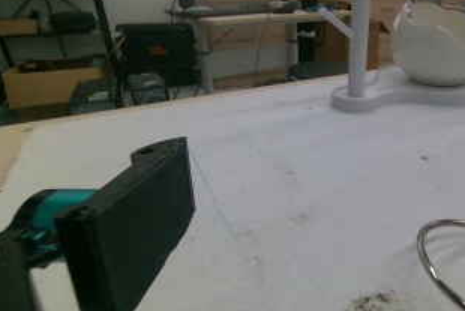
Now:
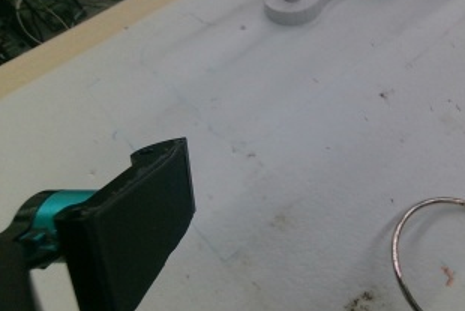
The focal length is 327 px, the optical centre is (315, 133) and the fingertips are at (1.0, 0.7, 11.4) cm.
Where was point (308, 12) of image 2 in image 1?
[366, 104]
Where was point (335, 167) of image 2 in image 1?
[368, 193]
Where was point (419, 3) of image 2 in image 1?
out of view
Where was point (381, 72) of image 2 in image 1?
[425, 146]
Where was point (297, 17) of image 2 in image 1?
[356, 106]
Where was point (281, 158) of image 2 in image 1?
[316, 178]
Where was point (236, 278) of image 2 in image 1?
[239, 250]
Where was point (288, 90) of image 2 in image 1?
[337, 143]
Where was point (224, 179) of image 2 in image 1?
[258, 182]
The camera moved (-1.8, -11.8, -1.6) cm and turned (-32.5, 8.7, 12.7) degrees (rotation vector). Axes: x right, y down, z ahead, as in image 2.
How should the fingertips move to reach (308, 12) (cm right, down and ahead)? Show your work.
In image 1: (366, 104)
Lens distortion: small
With the camera's turn undone = (366, 104) rotated by (32.5, -8.7, -12.7) degrees = (287, -124)
Disparity in y = -124 - 12 = -136 px
Pixels from centre = -124 - 133 = -257 px
Depth = (focal length * move down - pixels from centre * move ahead) / disparity = (327 * (-11.8) - (-257) * (-1.6)) / (-136) = (-3858.6 - 411.2) / (-136) = -4269.8 / (-136) = 31.4 cm
Right of the camera = (x - centre x) * depth / focal length = (308 - 315) * 31.4 / 327 = -0.7 cm
Down from the camera = (y - centre y) * depth / focal length = (12 - 133) * 31.4 / 327 = -11.6 cm
Offset = (right, down, depth) - fingertips = (-0.7, -11.6, 31.4) - (1.0, 0.7, 11.4) = (-1.7, -12.3, 20.0) cm
Between the fingers? no
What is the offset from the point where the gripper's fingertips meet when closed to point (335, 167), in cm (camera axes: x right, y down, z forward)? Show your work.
In image 1: (368, 193)
Lens distortion: small
With the camera's turn undone = (368, 193) rotated by (32.5, -8.7, -12.7) degrees = (309, -7)
Disparity in y = -7 - 167 = -174 px
Pixels from centre = -7 - 133 = -140 px
Depth = (focal length * move down - pixels from centre * move ahead) / disparity = (327 * (-11.8) - (-140) * (-1.6)) / (-174) = (-3858.6 - 224) / (-174) = -4082.6 / (-174) = 23.5 cm
Right of the camera = (x - centre x) * depth / focal length = (335 - 315) * 23.5 / 327 = 1.4 cm
Down from the camera = (y - centre y) * depth / focal length = (167 - 133) * 23.5 / 327 = 2.4 cm
Offset = (right, down, depth) - fingertips = (1.4, 2.4, 23.5) - (1.0, 0.7, 11.4) = (0.4, 1.7, 12.1) cm
Between the fingers? no
